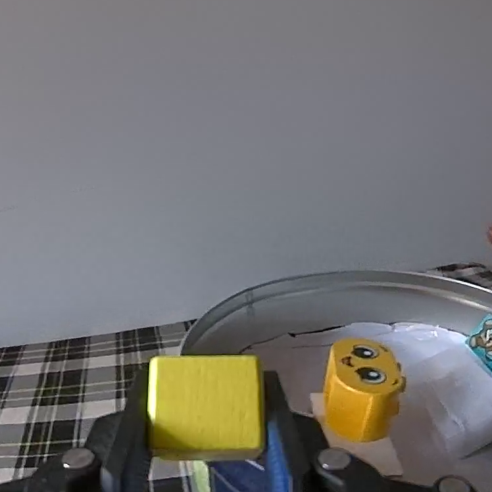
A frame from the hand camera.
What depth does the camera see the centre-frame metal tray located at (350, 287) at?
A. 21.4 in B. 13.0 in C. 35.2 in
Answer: B.
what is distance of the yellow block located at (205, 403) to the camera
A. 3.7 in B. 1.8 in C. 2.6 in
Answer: A.
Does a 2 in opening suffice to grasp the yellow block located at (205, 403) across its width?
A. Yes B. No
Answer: A.
